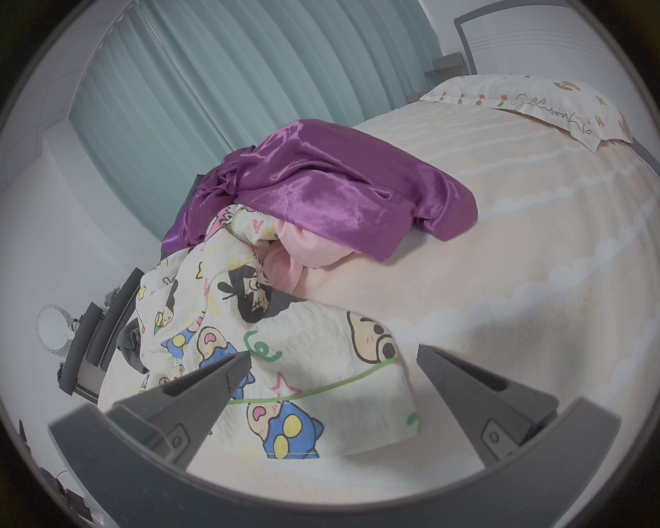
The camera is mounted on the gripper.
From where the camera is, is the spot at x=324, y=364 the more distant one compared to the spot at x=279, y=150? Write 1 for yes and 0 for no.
0

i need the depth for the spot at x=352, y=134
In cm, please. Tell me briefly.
The distance between the lens and the spot at x=352, y=134 is 11.4 centimeters.

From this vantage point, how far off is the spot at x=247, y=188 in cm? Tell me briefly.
The z-distance from the camera to the spot at x=247, y=188 is 14.8 centimeters.

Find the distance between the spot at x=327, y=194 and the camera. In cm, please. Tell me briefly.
From where the picture was taken, the spot at x=327, y=194 is about 11.3 centimeters away.

